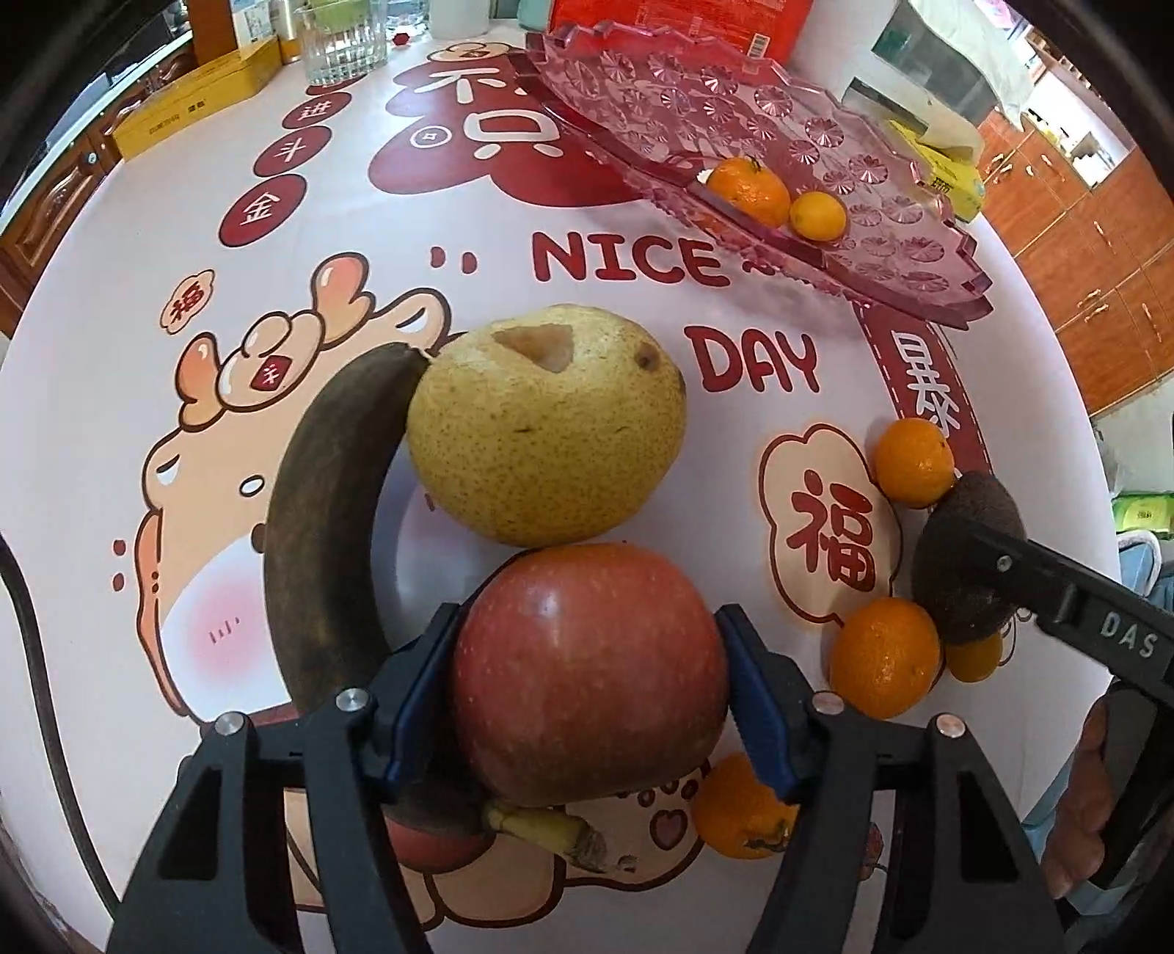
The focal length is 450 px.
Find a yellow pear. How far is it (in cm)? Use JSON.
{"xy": [547, 425], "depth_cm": 9.2}
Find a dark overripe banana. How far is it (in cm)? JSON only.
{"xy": [322, 514], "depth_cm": 10.2}
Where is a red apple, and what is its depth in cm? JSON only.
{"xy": [587, 672], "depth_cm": 7.4}
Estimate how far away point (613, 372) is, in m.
0.097
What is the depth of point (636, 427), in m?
0.098
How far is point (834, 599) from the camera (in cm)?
15.6
